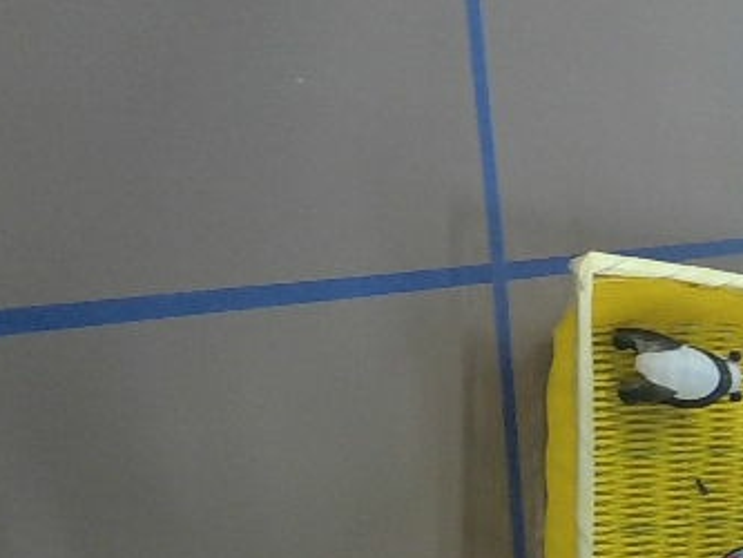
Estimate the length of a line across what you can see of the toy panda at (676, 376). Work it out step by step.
True size ≈ 3.6 cm
Edges: (674, 404), (680, 342)
Size in the image = √((680 − 674)² + (404 − 342)²) = 62 px
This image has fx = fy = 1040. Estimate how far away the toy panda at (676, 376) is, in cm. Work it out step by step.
Depth = focal length × true size / size in the image = 1040 × 3.6 / 62 = 60.4 cm
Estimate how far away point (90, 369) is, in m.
0.415
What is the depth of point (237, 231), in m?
0.455
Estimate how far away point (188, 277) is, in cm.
44.0
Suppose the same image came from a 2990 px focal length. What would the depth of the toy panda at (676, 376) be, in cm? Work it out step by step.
Depth = focal length × true size / size in the image = 2990 × 3.6 / 62 = 173.6 cm
